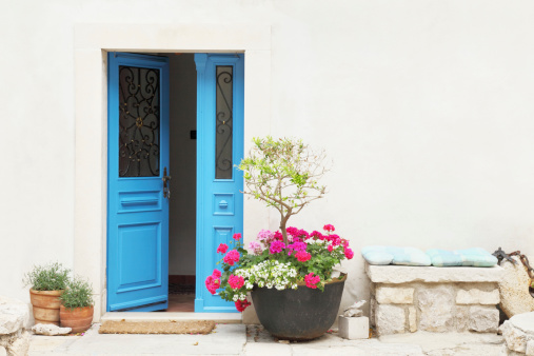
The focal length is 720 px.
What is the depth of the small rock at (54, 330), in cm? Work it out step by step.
Endpoints: (31, 328), (71, 331)
Physical size ≈ 33.2 cm
Size in pixels = √((71 - 31)² + (331 - 328)²) = 40 px
Depth = focal length · physical size / size in pixels = 720 · 33.2 / 40 = 597.6 cm
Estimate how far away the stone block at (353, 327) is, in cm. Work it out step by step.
Endpoints: (338, 327), (369, 327)
Physical size ≈ 25.7 cm
Size in pixels = 369 - 338 = 31 px
Depth = focal length · physical size / size in pixels = 720 · 25.7 / 31 = 596.9 cm
